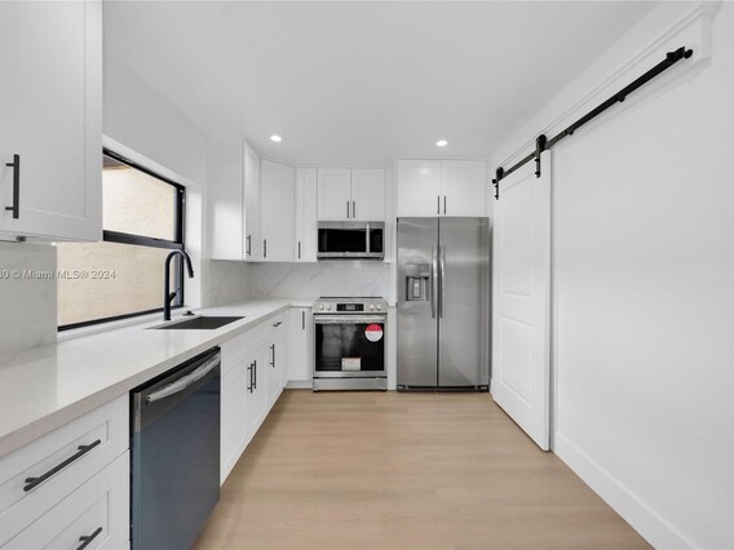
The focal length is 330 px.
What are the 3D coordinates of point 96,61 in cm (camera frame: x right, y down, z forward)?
(-101, -79, 121)

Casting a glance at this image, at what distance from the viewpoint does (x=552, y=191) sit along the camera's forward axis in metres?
2.27

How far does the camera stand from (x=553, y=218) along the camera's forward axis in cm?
225

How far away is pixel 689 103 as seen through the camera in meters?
1.35

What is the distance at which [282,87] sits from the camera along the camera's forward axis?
2.06 meters

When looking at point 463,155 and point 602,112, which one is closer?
point 602,112

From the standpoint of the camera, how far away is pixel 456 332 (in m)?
3.30

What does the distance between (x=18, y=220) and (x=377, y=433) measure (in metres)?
2.35

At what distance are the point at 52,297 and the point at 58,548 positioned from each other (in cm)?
102

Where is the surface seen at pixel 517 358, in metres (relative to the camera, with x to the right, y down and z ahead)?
(1.22, 0.68, 2.70)

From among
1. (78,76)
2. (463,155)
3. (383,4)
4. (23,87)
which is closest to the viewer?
(23,87)

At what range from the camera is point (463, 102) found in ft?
7.45

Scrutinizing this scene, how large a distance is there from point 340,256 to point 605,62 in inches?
103

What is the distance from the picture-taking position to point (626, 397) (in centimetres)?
166

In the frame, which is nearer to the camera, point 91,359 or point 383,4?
point 91,359

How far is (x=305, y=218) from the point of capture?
3716 mm

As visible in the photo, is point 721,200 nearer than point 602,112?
Yes

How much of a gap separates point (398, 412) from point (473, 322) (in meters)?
1.15

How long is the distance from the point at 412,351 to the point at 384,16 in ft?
8.87

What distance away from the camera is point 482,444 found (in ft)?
7.74

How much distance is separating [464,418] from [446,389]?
22.2 inches

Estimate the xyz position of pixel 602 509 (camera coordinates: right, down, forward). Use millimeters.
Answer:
(1228, 1222, 1737)

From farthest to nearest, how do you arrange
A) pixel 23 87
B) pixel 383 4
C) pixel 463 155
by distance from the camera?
pixel 463 155
pixel 383 4
pixel 23 87
